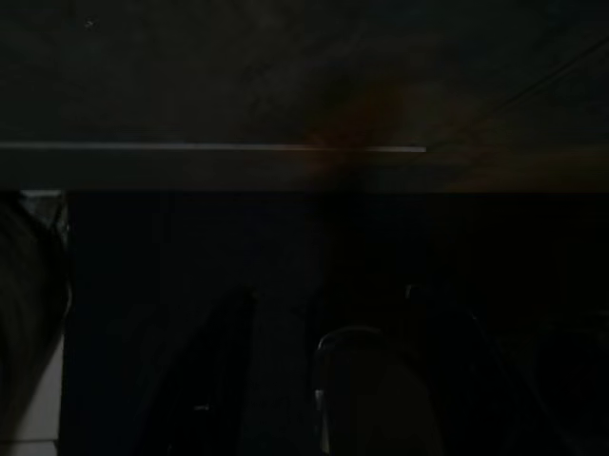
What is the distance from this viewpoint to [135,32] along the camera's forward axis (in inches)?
5.77

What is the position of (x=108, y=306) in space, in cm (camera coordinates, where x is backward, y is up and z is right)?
(-62.7, -13.3, -33.7)

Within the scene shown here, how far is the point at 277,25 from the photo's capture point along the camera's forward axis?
14.5 cm

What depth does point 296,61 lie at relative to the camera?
17.2cm

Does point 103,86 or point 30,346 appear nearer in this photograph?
point 103,86

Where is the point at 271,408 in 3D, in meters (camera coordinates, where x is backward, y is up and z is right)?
(-0.624, -0.297, -0.069)

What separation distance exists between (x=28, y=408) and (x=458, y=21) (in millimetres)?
776

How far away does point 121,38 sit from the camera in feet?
0.49

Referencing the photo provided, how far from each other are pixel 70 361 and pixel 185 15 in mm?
666

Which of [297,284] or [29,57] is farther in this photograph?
[297,284]

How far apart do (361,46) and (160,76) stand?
3.78 inches

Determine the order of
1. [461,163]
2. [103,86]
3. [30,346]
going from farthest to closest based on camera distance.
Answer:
1. [30,346]
2. [461,163]
3. [103,86]

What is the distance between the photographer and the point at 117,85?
192 millimetres

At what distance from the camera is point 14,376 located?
527 millimetres

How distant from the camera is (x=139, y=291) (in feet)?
2.07

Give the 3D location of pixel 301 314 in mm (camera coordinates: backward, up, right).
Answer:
(-639, -148, -21)

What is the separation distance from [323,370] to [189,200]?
0.42 m

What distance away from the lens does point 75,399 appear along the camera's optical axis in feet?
2.01

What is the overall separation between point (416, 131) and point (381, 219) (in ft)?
1.24

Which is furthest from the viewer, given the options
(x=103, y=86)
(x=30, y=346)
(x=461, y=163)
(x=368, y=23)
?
(x=30, y=346)

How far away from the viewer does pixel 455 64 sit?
0.18 meters

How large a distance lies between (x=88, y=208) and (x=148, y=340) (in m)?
0.24

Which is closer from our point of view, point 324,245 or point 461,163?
point 461,163
